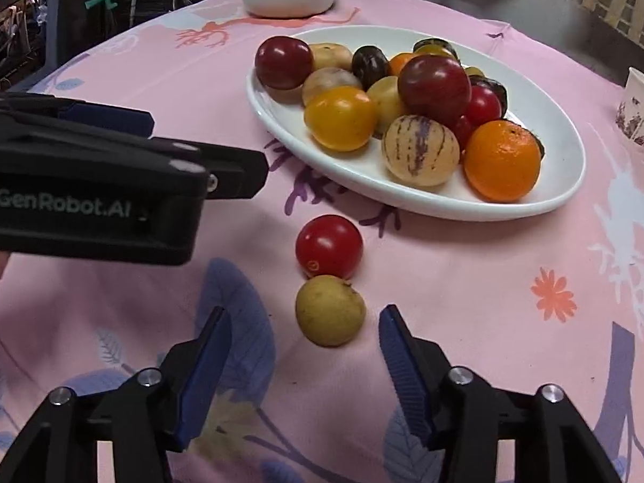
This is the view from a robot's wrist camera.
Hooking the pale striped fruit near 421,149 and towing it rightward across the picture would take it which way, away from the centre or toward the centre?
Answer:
away from the centre
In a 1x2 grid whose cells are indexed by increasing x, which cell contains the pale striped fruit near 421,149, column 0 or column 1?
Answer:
column 1
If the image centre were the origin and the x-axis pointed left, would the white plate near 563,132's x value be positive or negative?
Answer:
negative
